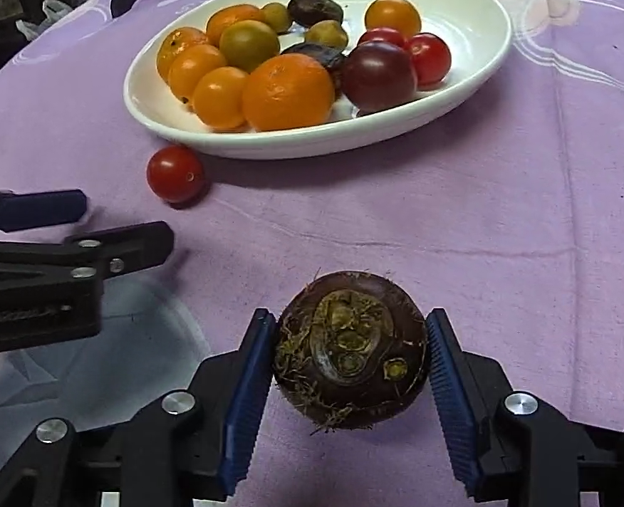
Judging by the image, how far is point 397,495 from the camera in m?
0.122

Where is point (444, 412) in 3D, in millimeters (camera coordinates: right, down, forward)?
(30, 37, 93)

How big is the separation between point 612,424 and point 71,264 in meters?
0.181

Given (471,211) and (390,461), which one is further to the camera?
(471,211)

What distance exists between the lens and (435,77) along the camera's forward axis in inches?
8.62

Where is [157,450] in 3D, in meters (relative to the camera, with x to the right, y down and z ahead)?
(-0.027, 0.035, 0.068)

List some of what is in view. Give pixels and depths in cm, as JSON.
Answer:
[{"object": "purple tablecloth", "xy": [599, 238], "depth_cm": 15.6}]

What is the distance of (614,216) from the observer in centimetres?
16.0

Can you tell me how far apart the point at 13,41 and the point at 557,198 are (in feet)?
6.346

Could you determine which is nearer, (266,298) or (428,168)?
(266,298)

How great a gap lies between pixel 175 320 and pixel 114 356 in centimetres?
3.3

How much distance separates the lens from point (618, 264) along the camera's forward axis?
0.147 metres

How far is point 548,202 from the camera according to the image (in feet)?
0.572

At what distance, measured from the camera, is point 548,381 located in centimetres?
13.1

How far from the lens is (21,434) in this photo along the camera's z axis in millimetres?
156

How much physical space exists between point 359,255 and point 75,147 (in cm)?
23.0

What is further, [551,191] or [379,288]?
[551,191]

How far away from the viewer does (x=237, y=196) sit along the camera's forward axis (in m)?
0.216
